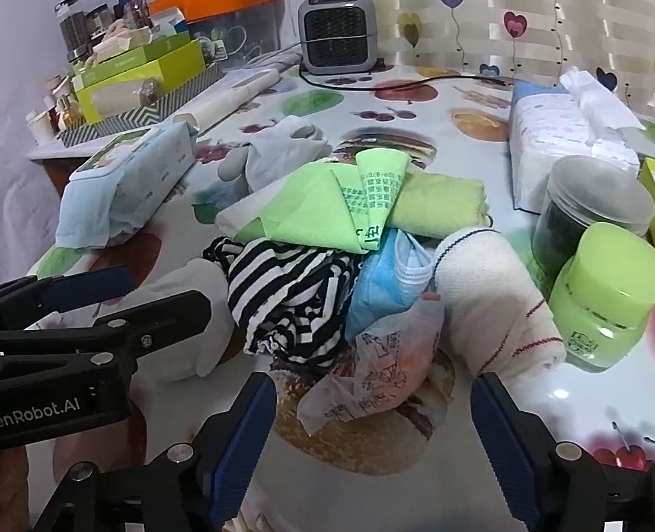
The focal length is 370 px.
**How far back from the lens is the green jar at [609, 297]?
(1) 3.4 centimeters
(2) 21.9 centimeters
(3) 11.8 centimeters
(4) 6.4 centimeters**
(3) 11.8 centimeters

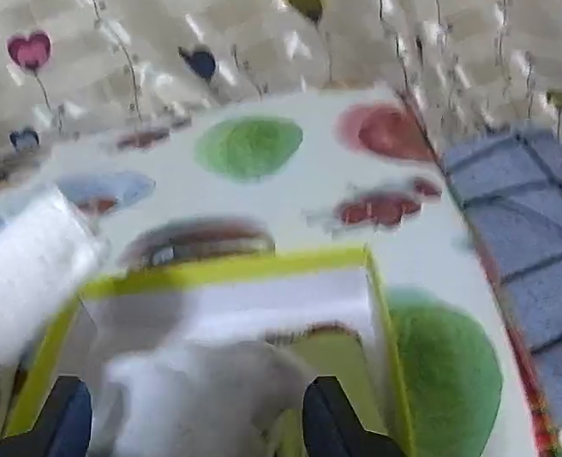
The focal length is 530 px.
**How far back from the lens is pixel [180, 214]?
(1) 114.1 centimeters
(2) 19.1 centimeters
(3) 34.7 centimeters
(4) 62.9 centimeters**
(3) 34.7 centimeters

